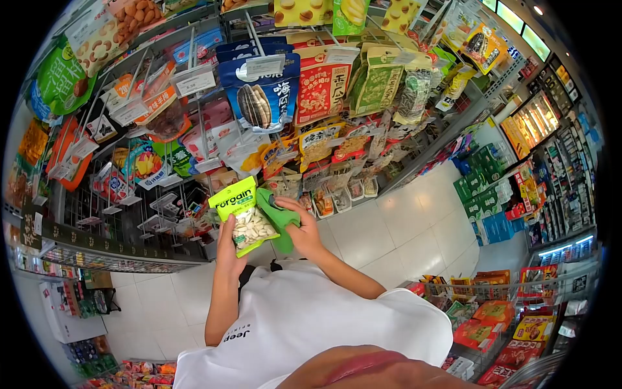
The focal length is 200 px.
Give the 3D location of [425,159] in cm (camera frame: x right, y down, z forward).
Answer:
(73.7, -22.8, 105.6)

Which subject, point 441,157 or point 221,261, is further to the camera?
point 441,157

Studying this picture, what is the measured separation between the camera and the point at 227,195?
0.379 meters

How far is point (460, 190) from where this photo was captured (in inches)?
69.09

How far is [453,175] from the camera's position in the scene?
1.904m

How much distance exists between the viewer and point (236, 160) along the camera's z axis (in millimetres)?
538

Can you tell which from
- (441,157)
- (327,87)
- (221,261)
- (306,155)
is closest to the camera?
(221,261)

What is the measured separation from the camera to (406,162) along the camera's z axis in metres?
1.315

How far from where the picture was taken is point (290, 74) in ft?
1.049

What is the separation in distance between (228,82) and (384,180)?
1574 mm

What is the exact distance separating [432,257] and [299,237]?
1840 millimetres

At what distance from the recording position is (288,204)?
391 mm

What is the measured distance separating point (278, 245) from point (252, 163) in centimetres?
30.0

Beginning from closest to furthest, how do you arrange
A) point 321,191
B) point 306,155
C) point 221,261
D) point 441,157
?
point 221,261, point 306,155, point 441,157, point 321,191

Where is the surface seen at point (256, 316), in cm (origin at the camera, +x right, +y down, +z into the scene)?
(-8.4, 20.2, 28.6)

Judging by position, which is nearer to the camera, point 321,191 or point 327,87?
point 327,87

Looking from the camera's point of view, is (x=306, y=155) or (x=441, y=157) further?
(x=441, y=157)

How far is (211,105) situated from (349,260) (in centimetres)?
143.5

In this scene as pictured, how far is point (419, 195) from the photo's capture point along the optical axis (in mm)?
1861

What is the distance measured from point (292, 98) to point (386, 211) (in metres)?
1.567

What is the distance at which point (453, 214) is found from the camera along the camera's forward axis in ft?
5.736

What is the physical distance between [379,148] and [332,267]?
25.75 inches

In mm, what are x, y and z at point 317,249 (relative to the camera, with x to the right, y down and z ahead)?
(24, 107, 396)
